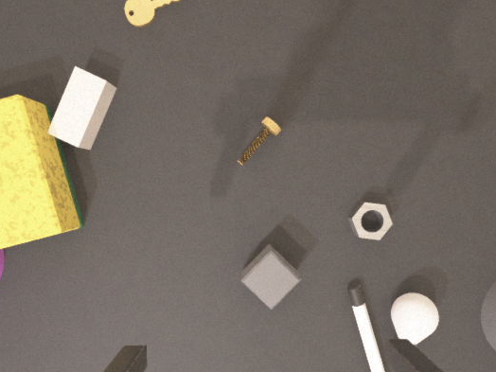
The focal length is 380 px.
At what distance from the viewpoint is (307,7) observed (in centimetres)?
28.2

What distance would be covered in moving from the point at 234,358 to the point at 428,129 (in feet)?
0.744

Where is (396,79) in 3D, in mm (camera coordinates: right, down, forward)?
(109, -77, 281)

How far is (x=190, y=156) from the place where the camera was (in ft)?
0.932

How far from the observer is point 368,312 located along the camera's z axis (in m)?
0.277

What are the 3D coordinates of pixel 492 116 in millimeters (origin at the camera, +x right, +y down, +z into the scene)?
(181, -51, 280)

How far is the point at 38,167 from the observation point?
249 millimetres

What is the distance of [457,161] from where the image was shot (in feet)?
0.921

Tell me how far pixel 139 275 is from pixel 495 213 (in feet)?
0.897

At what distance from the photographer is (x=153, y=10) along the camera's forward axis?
28.1 cm

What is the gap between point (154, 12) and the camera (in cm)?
28.2

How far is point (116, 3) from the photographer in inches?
11.20

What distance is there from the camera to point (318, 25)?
28.2cm

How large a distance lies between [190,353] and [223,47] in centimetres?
23.3

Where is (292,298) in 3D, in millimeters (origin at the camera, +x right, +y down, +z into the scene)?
(34, 87, 283)

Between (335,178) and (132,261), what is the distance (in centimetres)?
16.6
